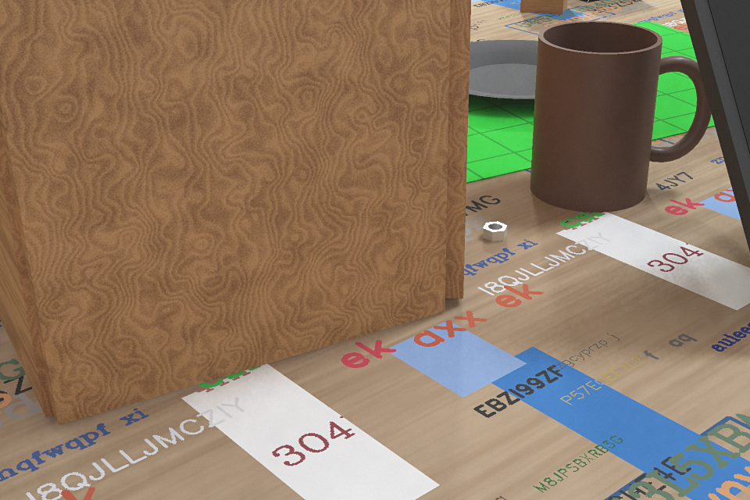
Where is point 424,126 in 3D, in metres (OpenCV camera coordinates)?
(0.024, -0.058, 0.510)

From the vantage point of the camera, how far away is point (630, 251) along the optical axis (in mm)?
623

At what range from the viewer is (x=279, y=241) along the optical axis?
495mm

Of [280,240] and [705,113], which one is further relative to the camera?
[705,113]

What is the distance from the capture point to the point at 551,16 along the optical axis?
109.5 cm

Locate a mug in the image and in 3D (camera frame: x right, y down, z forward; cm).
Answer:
(602,114), at (13.6, -8.1, 64.2)

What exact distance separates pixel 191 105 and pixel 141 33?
0.04 metres

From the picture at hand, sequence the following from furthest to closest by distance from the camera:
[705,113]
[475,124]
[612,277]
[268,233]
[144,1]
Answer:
1. [475,124]
2. [705,113]
3. [612,277]
4. [268,233]
5. [144,1]

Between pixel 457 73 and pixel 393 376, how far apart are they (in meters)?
0.15

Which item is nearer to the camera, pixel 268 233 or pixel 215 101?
pixel 215 101

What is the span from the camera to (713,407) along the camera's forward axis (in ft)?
1.59

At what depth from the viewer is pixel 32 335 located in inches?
18.26

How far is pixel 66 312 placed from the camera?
0.46m

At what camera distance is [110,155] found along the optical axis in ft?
1.44

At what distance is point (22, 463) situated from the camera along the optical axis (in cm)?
45.5

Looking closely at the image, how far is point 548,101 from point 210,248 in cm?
26.9

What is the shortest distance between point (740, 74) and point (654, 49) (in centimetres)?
12.1

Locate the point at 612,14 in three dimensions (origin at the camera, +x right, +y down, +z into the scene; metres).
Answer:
(0.243, -0.241, 1.100)
